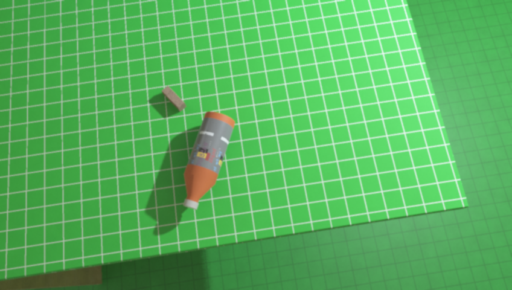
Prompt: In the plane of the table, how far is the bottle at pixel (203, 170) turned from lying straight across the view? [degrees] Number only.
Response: 74

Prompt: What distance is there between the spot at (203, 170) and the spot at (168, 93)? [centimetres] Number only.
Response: 22.1

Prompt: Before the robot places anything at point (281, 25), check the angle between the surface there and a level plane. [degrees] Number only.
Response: 0

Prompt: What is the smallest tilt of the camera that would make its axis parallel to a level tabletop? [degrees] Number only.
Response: 73

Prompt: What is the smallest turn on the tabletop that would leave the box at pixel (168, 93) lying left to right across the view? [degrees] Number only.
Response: 46

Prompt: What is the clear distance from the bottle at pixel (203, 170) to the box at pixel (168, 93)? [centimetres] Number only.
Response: 6.2

